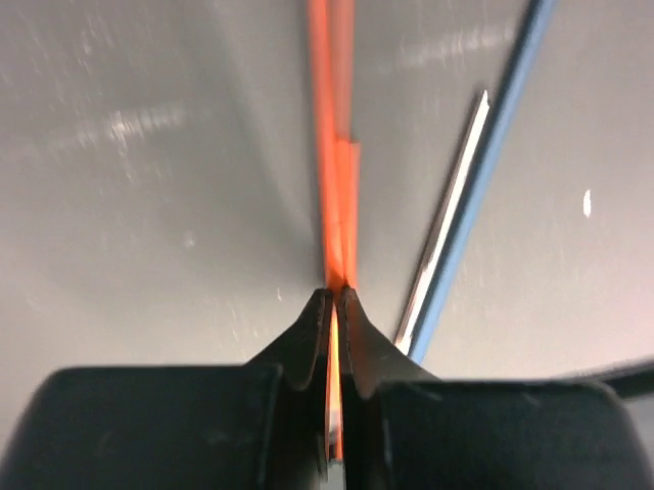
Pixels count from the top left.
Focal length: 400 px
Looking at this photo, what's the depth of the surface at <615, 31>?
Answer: 10.8 cm
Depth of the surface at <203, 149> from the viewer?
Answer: 11.6 cm
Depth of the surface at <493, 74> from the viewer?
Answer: 11.1 cm
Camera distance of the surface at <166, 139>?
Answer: 11.2 cm
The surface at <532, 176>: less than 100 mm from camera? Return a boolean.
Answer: false
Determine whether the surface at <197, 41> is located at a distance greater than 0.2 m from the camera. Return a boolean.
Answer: false
